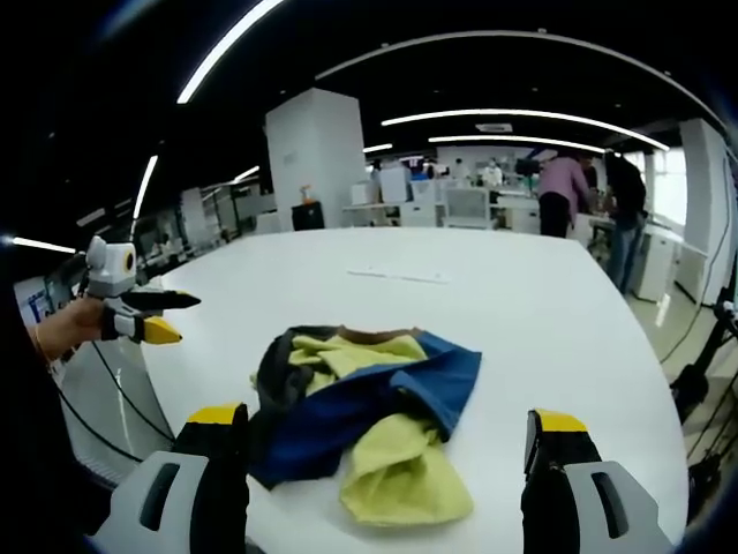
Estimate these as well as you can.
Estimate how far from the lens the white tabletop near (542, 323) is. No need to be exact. 0.37 meters.
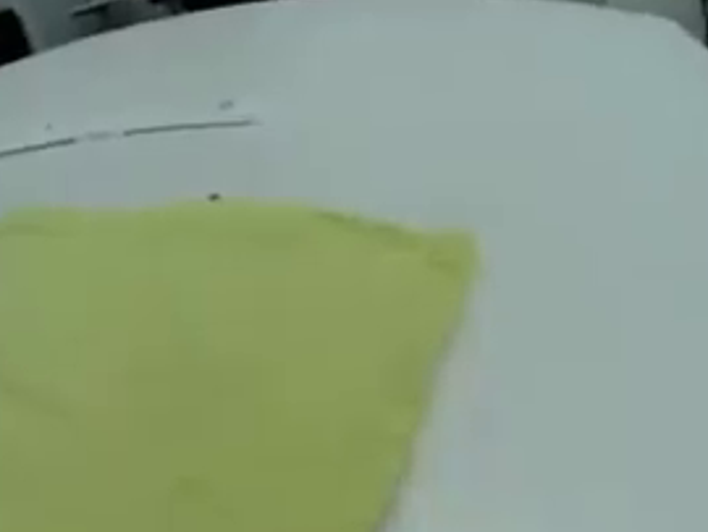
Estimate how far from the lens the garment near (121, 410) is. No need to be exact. 0.17 meters.
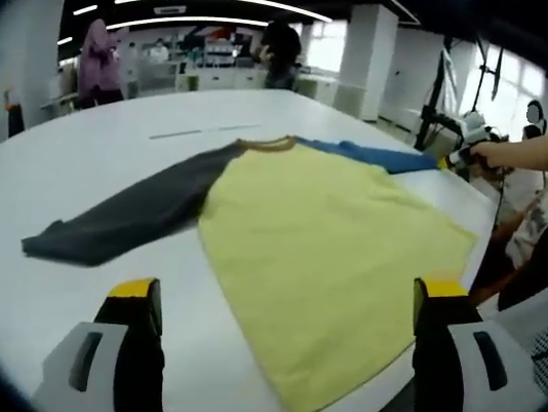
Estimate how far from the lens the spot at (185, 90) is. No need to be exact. 1.97 meters.
